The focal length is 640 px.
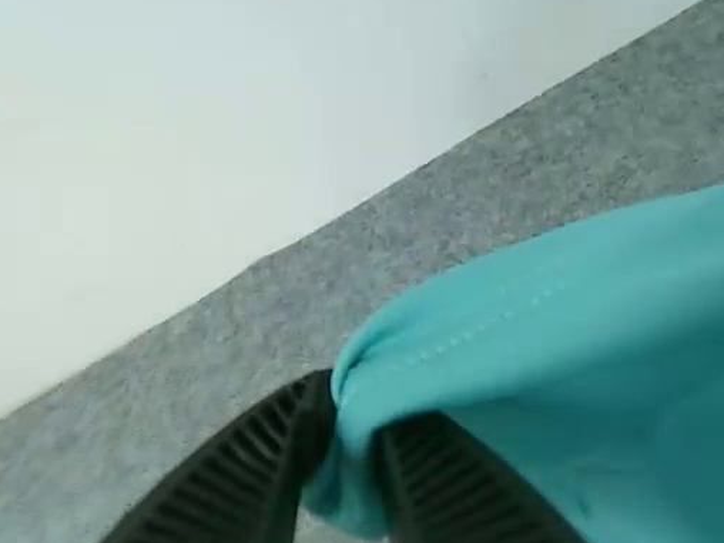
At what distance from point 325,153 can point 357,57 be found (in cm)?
6.6

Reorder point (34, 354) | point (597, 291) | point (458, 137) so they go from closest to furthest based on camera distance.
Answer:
point (597, 291) → point (458, 137) → point (34, 354)

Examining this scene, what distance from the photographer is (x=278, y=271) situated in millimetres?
454

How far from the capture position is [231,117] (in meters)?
0.377

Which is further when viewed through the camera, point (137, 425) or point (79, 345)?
point (79, 345)

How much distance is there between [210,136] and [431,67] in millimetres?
137

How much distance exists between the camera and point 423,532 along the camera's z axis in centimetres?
8.8

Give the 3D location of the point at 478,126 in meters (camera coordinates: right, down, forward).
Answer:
(0.076, -0.095, 0.421)

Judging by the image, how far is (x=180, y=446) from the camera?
16.27 inches

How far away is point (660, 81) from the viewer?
0.375 meters

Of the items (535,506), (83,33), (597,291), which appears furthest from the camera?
(83,33)

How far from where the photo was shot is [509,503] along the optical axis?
9.0 centimetres

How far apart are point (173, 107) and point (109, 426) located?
0.760ft

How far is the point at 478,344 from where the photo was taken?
0.132m

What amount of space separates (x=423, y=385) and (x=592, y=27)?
33.3 centimetres

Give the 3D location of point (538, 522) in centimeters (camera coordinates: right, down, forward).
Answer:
(2.4, 3.4, 8.6)

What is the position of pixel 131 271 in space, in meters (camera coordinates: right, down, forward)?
(-0.158, 0.000, 0.446)

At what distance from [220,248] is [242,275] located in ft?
0.100

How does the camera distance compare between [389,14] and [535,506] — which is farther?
[389,14]

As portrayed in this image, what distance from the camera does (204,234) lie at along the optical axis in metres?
0.436

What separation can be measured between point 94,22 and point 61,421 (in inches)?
11.75

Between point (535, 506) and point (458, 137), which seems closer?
point (535, 506)

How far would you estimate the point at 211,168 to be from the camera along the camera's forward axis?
40.0 cm
